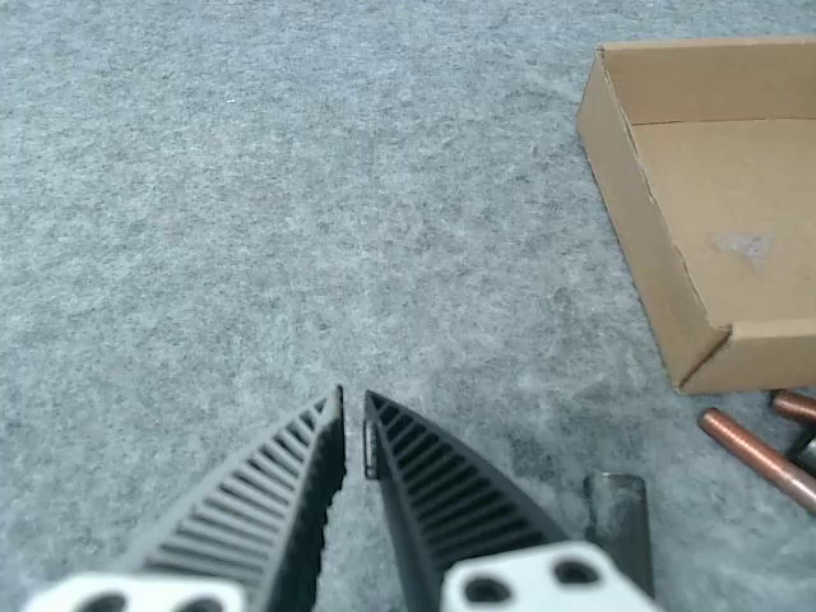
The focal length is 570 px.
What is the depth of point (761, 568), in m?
0.173
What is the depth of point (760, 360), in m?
0.184
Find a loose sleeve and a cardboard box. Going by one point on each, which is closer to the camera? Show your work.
Loose sleeve: pixel (619, 509), depth ≈ 17.3 cm
Cardboard box: pixel (634, 191), depth ≈ 22.0 cm
Compare the depths: 17.3 < 22.0
Closer to the camera: loose sleeve
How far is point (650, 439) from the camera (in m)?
0.193
